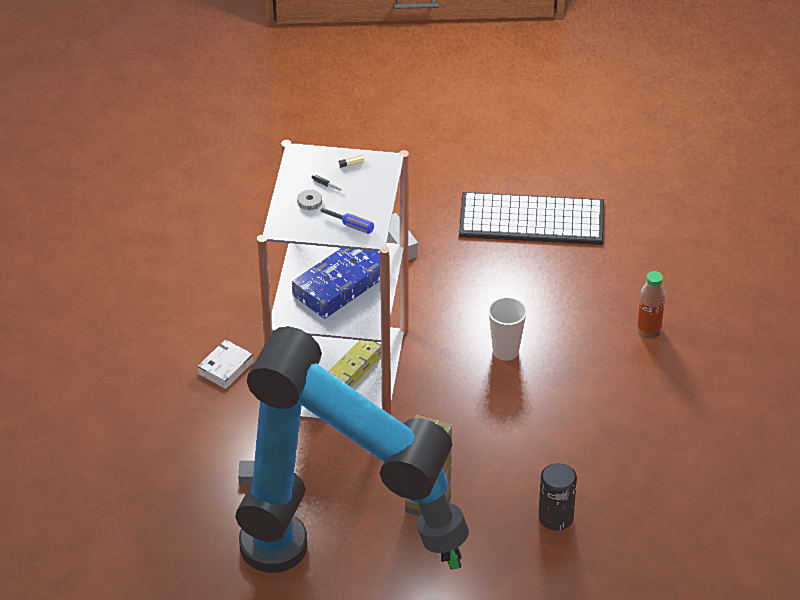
Under 8 metres from the camera, the box seen at <225, 364>? Yes or no?
Answer: Yes.
For this image, determine the depth of the can seen at <557, 496>.
Answer: 4.13 metres.
Give me the range from the camera to the screwdriver seen at <352, 221>.
Answer: 4.06 metres.
how much further back is the spot at <766, 52> compared to the spot at <311, 232>
Answer: 1.11 metres.
Tell me how far it is between the can seen at <557, 496> and the screwdriver seen at <352, 221>.
Answer: 0.63 metres.
Please report the distance between the lens and the spot at <369, 136>.
Answer: 4.98 metres.
